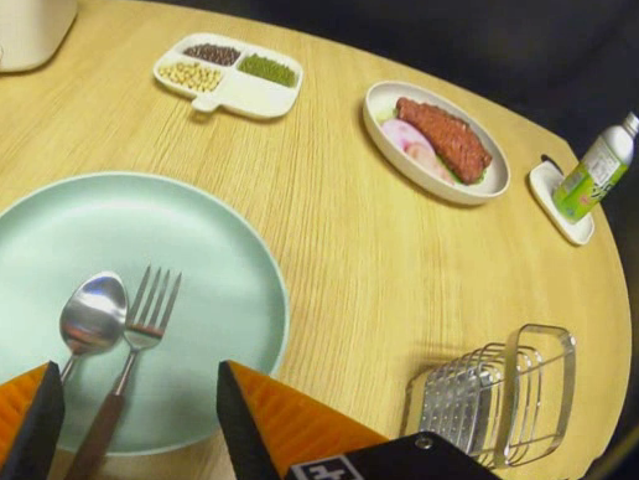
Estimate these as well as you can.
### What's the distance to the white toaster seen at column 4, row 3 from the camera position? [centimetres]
24.6 centimetres

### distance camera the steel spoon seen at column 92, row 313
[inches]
8.5 inches

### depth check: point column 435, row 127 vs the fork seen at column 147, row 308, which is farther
point column 435, row 127

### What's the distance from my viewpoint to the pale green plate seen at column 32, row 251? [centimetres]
22.4 centimetres

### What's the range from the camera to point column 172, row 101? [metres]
0.390 metres

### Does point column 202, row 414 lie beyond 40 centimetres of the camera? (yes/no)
no

